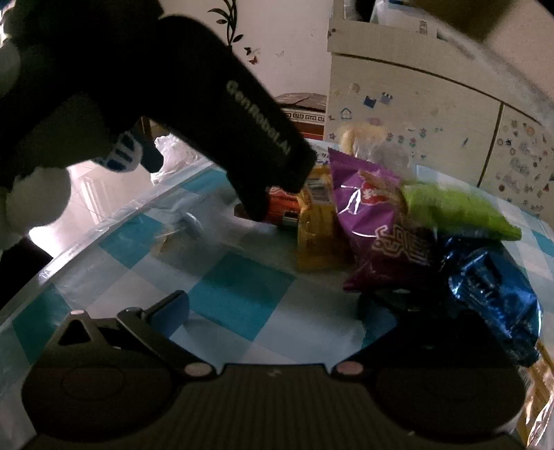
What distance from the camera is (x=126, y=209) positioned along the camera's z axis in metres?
0.23

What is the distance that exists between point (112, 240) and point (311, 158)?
0.19 m

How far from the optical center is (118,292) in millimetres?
151

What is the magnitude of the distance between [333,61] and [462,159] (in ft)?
0.78

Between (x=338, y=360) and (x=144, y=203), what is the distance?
8.99 inches

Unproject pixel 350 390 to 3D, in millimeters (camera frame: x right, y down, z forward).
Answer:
(17, 35, 48)

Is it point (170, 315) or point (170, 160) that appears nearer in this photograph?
point (170, 315)

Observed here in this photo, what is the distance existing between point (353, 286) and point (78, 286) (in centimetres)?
19.1

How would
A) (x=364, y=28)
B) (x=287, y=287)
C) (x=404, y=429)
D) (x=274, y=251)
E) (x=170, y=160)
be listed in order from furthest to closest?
(x=170, y=160)
(x=364, y=28)
(x=274, y=251)
(x=287, y=287)
(x=404, y=429)

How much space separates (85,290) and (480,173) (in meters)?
0.49

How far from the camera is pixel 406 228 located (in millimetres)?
134

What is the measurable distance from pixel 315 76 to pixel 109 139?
83.0 centimetres

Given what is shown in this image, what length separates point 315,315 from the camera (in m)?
0.14

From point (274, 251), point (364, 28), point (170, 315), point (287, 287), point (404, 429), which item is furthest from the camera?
point (364, 28)

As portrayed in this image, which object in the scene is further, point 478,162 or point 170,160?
point 170,160

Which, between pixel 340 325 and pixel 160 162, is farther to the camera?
pixel 160 162

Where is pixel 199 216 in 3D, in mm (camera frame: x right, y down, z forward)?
(-65, -15, 220)

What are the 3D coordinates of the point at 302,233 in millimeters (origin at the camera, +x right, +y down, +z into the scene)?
(19, 0, 170)

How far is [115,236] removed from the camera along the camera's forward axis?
0.20m

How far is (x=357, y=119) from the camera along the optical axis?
0.34m

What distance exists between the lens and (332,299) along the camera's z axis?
0.495ft

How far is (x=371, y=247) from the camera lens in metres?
0.13

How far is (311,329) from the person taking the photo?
0.440 ft
